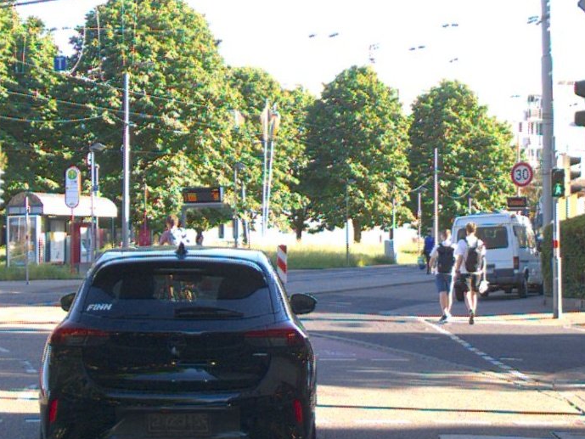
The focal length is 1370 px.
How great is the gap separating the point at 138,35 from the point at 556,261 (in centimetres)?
4056

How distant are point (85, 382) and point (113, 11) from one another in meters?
59.8

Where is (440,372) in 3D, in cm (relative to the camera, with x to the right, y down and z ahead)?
(173, 170, 1609)

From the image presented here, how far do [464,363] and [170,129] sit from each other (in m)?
50.0

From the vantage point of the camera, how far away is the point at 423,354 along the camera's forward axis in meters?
18.4

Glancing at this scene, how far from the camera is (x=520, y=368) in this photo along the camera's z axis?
1648 centimetres

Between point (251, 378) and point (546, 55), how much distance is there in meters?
27.2

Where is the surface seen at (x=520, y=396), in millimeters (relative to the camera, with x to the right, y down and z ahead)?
(2278, 1690, 13763)

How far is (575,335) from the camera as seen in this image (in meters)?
22.0

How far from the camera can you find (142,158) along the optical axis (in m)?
67.0

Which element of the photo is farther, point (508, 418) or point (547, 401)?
point (547, 401)

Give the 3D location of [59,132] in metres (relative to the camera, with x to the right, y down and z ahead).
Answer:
(-12.75, -4.56, 74.78)

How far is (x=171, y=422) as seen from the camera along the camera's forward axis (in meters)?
7.74

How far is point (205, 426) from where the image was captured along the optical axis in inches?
303

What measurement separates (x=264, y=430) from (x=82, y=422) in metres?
1.04

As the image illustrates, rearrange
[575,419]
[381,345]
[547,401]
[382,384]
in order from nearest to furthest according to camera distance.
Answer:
1. [575,419]
2. [547,401]
3. [382,384]
4. [381,345]

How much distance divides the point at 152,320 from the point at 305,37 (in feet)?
78.3

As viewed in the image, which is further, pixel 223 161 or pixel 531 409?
pixel 223 161

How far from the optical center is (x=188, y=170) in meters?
67.7

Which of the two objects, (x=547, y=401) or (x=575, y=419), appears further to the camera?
(x=547, y=401)

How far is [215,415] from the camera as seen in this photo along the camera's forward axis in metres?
7.71

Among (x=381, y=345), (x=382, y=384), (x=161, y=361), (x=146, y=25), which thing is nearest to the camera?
(x=161, y=361)

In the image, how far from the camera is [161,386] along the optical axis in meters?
7.72
